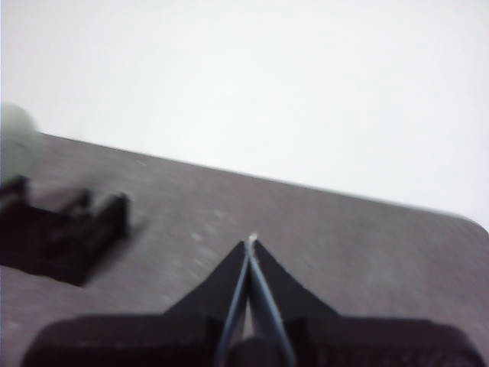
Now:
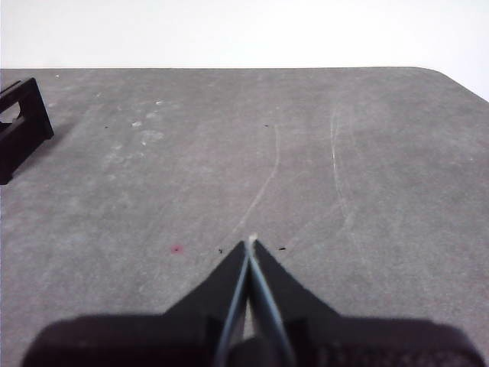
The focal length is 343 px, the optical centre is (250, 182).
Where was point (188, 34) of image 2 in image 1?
[257, 151]
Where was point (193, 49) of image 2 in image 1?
[259, 162]
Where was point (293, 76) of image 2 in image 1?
[343, 205]
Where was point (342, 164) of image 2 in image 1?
hidden
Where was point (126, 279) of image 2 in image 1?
out of view
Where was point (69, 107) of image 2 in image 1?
[146, 205]
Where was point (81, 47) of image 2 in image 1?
[166, 143]
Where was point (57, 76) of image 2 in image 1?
[139, 162]
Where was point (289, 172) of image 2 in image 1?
hidden
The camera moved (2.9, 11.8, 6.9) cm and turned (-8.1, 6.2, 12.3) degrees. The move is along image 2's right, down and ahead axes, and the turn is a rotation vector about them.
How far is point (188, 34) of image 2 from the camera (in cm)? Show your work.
Same point in image 1: (257, 151)
Lens distortion: small
Corrected for the turn = (257, 151) rotated by (8.1, -6.2, -12.3) degrees = (207, 104)
Shift in y = 104 - 34 = 70 px
Pixels from centre = 104 - 182 = -78 px
Depth = (focal length × move down - pixels from centre × move ahead) / shift = (343 × 11.8 - (-78) × 6.9) / 70 = (4047.4 - (-538.2)) / 70 = 4585.6 / 70 = 65.5 cm
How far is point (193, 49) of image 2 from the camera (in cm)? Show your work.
Same point in image 1: (259, 162)
Lens distortion: small
Corrected for the turn = (259, 162) rotated by (8.1, -6.2, -12.3) degrees = (212, 115)
Shift in y = 115 - 49 = 66 px
Pixels from centre = 115 - 182 = -67 px
Depth = (focal length × move down - pixels from centre × move ahead) / shift = (343 × 11.8 - (-67) × 6.9) / 66 = (4047.4 - (-462.3)) / 66 = 4509.7 / 66 = 68.3 cm
